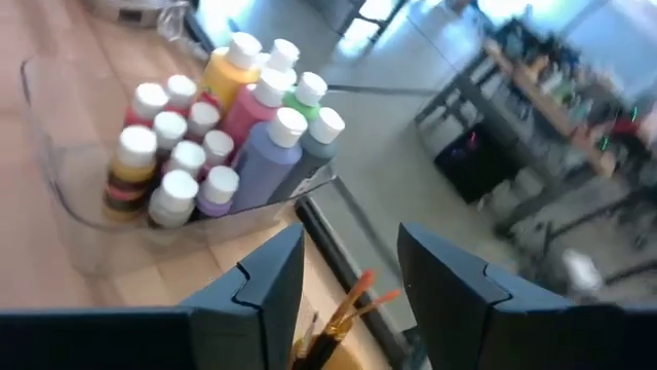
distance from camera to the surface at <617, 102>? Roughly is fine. about 246 centimetres
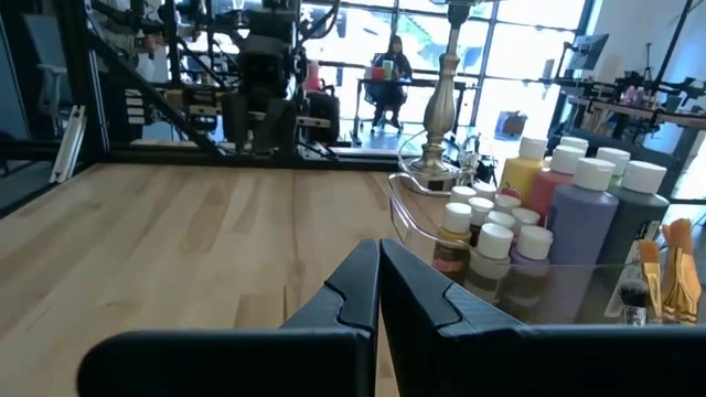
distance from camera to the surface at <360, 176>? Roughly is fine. about 74 centimetres
